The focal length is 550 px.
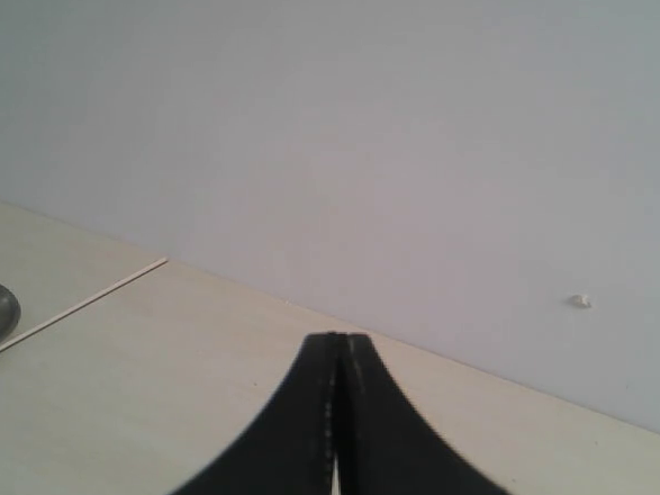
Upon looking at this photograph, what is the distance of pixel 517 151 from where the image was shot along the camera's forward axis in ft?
1.830

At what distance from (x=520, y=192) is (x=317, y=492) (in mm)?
553

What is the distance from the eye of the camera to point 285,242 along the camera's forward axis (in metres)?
0.669

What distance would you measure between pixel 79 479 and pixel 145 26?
46.5cm

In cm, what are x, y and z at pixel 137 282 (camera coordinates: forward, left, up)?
(65.0, 22.3, -4.1)

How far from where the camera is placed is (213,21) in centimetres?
59.1

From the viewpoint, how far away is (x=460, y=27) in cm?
52.9

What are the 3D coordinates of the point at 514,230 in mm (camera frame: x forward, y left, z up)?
(589, -197, 19)

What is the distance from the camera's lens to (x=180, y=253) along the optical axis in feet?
2.349

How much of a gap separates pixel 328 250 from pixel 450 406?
21.8 cm

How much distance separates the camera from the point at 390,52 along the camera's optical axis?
1.818 ft

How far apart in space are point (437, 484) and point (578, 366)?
0.629m

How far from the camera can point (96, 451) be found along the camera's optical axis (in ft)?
1.320

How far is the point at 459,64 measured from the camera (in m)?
0.542

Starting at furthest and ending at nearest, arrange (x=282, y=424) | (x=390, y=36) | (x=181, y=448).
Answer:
(x=390, y=36), (x=181, y=448), (x=282, y=424)

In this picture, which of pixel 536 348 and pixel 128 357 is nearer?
pixel 128 357

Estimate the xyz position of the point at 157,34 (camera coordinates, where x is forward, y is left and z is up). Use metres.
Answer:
(0.613, 0.191, 0.237)

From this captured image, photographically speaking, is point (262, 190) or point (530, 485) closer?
point (530, 485)

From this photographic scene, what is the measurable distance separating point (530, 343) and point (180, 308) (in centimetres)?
39.4

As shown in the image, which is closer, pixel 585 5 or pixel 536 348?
pixel 585 5

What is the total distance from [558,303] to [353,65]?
0.337m

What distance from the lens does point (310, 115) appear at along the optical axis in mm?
601

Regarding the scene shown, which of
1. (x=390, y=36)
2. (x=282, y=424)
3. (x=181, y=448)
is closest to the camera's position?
(x=282, y=424)
